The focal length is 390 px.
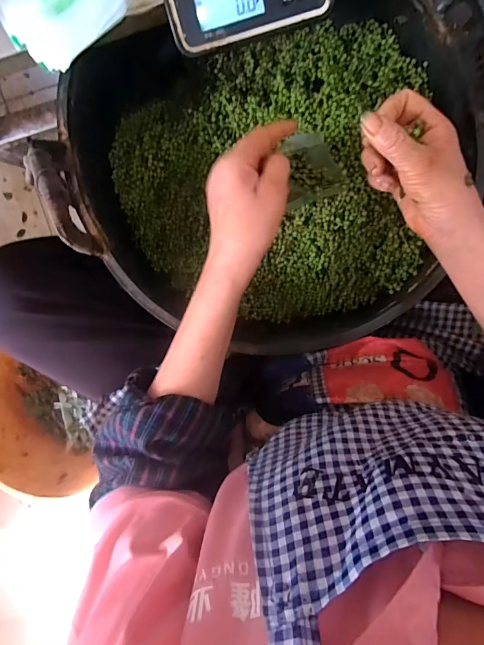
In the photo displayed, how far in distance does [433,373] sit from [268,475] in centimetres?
22.4

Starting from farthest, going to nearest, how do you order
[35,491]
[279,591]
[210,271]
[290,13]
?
[35,491] > [290,13] > [210,271] > [279,591]

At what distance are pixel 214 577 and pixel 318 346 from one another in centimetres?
26.3

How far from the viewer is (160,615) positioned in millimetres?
203

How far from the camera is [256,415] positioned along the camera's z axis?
0.399 meters

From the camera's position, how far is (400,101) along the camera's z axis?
0.993ft

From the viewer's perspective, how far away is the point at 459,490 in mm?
202

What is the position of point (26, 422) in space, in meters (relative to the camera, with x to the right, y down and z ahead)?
(-0.503, 0.234, 0.930)

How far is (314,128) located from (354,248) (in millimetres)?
158

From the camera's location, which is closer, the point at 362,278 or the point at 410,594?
the point at 410,594

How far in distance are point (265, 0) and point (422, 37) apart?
0.216m

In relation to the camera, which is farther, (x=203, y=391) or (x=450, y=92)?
(x=450, y=92)

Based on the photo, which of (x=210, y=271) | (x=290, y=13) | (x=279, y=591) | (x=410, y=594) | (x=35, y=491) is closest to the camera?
(x=410, y=594)

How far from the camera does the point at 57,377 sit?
0.464 m

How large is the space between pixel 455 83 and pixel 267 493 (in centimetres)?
46.6

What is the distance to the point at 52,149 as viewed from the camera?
1.315 ft

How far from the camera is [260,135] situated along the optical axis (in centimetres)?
30.3

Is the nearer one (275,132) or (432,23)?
(275,132)

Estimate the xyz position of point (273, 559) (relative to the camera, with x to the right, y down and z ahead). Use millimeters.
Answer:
(17, 124, 210)

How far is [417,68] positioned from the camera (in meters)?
0.463

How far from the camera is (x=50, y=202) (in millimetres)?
366

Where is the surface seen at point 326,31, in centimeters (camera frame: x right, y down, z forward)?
(11.3, -39.0, 50.7)

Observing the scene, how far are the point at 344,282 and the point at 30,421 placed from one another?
0.825 metres
